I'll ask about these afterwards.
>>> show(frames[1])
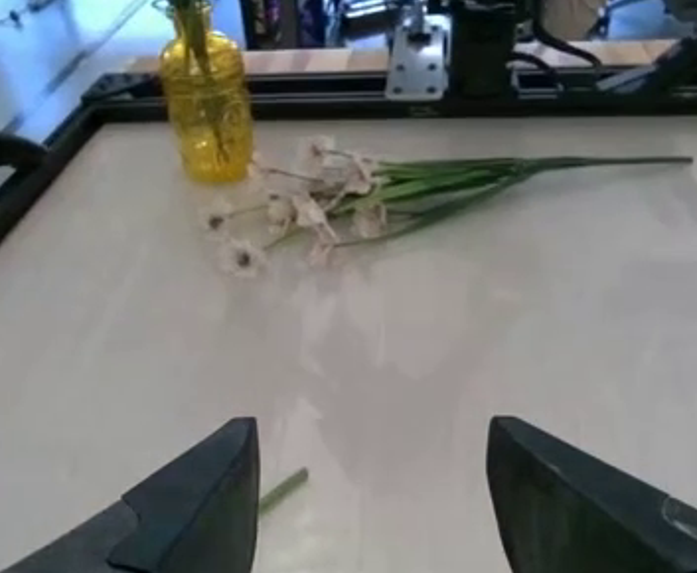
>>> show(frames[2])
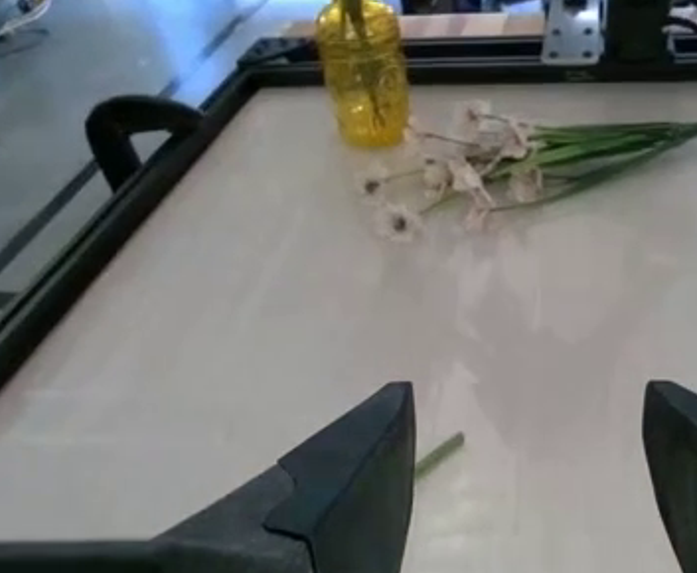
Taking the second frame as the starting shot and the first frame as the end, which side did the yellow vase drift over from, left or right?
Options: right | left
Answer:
right
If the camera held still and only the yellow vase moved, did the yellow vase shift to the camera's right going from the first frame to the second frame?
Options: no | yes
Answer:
yes
